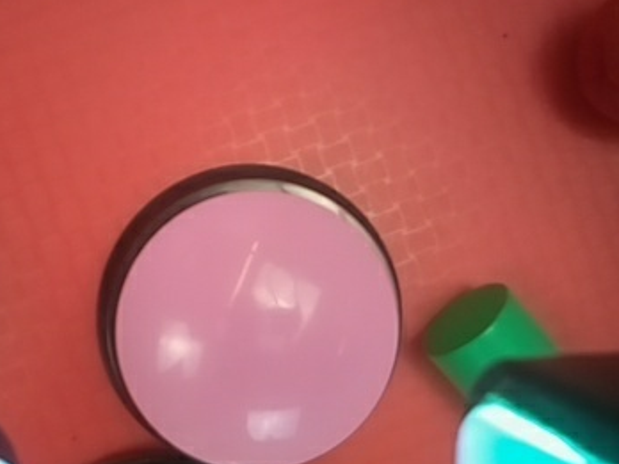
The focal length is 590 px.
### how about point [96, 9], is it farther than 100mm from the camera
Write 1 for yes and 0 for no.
1

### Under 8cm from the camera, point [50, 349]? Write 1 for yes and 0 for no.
0

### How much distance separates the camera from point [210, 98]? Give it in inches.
About 6.7in.

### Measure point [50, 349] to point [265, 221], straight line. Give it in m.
About 0.077m.

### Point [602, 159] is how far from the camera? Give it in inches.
About 7.5in.

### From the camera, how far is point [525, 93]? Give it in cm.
About 18.7cm.

